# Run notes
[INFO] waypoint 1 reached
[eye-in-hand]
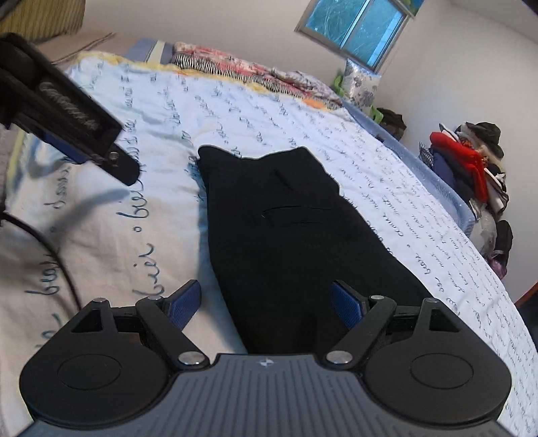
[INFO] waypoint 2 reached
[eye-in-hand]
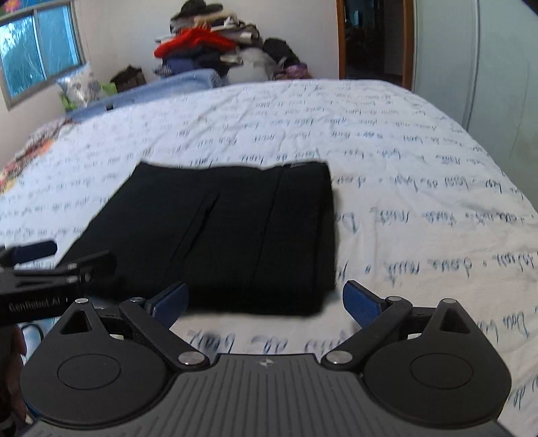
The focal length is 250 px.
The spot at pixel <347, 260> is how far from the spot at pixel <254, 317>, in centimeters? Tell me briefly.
approx 8.3 centimetres
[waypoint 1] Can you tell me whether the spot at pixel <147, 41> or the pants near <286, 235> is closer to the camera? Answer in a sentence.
The closer one is the pants near <286, 235>.
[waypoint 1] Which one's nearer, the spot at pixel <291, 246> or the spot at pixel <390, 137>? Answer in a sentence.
The spot at pixel <291, 246> is nearer the lens.
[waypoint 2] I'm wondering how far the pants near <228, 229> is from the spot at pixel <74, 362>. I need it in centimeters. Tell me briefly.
15.8 centimetres
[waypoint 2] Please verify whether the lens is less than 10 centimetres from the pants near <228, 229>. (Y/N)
N
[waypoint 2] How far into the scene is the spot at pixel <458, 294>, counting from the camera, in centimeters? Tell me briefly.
Estimated at 14.5 centimetres.
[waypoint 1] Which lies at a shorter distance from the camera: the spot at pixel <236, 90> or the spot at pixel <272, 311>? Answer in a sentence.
I'd say the spot at pixel <272, 311>.
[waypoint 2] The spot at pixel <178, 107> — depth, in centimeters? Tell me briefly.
Somewhere near 57.3 centimetres.
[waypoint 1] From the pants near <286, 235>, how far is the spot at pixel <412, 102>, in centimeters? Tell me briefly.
About 312.2 centimetres, straight-line.
